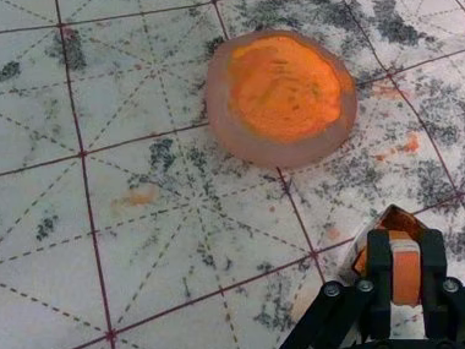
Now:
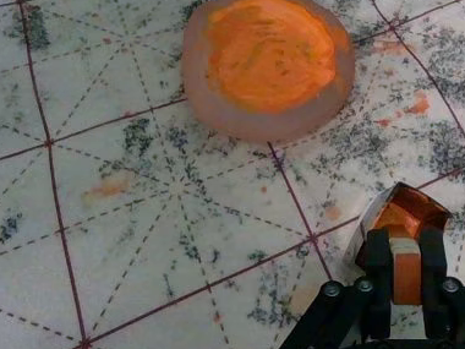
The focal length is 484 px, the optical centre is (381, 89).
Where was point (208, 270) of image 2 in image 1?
[222, 276]
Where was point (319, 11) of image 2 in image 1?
[327, 55]
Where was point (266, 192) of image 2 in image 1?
[274, 212]
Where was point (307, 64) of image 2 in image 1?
[316, 101]
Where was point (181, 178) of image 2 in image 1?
[200, 194]
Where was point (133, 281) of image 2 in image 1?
[156, 281]
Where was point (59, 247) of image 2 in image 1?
[90, 248]
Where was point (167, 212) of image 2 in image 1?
[187, 223]
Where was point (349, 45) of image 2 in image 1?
[352, 88]
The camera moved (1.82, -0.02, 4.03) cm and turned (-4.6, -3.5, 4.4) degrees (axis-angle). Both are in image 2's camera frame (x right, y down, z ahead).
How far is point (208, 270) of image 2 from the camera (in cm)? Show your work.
In image 1: (222, 276)
Lens distortion: small
With the camera's turn undone = (222, 276) rotated by (4.6, 3.5, -4.4) degrees = (271, 240)
Shift in x = 271 − 208 = 63 px
Pixels from centre = 271 − 381 = -110 px
Depth = (focal length × move right − pixels from centre × move ahead) ÷ shift = (484 × 1.82 − (-110) × 4.03) ÷ 63 = (880.88 − (-443.3)) ÷ 63 = 1324.18 ÷ 63 = 21.0 cm
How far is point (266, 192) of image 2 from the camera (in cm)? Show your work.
In image 1: (274, 212)
Lens distortion: small
With the camera's turn undone = (274, 212) rotated by (4.6, 3.5, -4.4) degrees = (314, 177)
Shift in x = 314 − 266 = 48 px
Pixels from centre = 314 − 381 = -67 px
Depth = (focal length × move right − pixels from centre × move ahead) ÷ shift = (484 × 1.82 − (-67) × 4.03) ÷ 48 = (880.88 − (-270.01)) ÷ 48 = 1150.89 ÷ 48 = 24.0 cm
